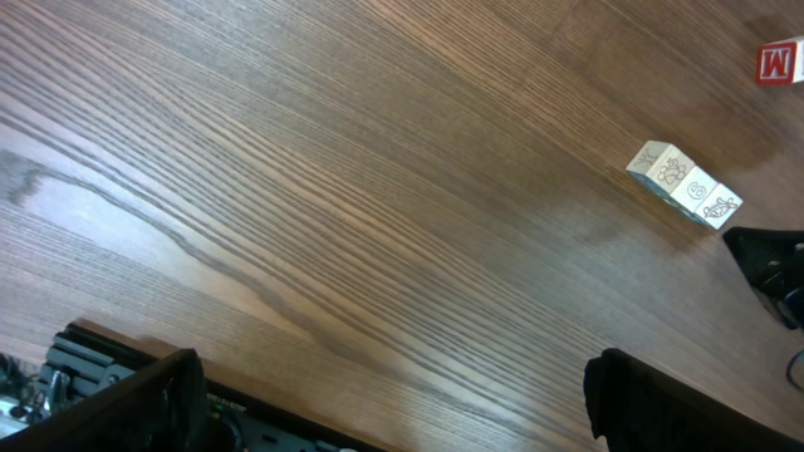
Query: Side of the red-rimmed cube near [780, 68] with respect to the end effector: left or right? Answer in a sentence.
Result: In this image, the red-rimmed cube near [780, 68] sits on the gripper's right.
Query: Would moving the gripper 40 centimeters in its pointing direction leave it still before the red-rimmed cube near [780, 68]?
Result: No
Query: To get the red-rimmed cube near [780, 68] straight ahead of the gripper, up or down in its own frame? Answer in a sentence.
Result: In the end effector's frame, pointing straight at the red-rimmed cube near [780, 68] requires the gripper to move up.
